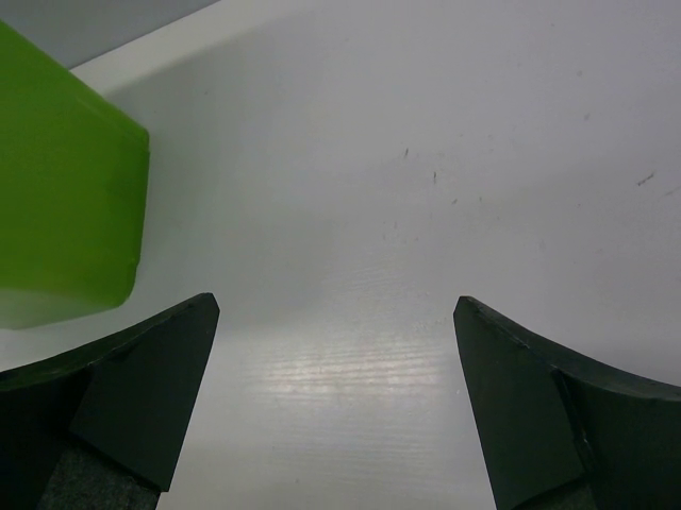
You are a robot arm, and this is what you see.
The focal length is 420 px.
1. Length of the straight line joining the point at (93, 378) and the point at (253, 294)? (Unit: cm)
30.8
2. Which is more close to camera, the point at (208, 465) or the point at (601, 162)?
point at (601, 162)
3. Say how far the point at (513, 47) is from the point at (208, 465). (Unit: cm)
44.5
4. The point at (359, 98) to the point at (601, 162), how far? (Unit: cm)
22.0
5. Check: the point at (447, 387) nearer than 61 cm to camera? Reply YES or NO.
YES
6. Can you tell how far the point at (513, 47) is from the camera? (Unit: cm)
35.6
